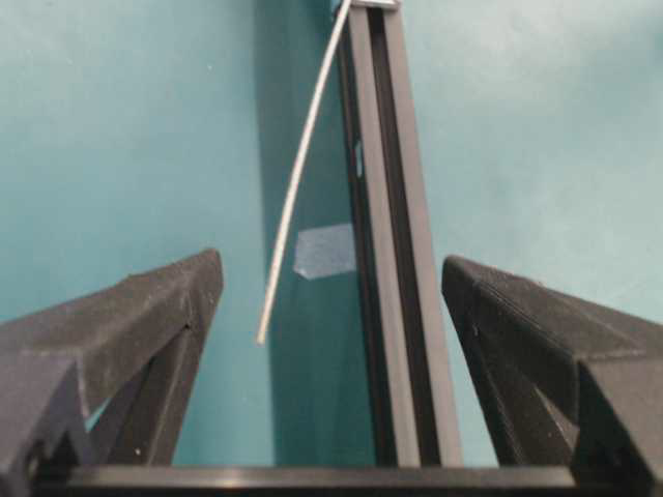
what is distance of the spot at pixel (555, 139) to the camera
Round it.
The depth is 27 centimeters.
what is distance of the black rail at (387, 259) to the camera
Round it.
The depth is 20 centimeters.
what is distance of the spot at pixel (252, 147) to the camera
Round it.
The depth is 24 centimeters.
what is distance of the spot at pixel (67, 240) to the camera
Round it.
The depth is 21 centimeters.
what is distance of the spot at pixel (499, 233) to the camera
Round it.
The depth is 25 centimeters.
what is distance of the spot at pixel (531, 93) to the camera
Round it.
The depth is 28 centimeters.
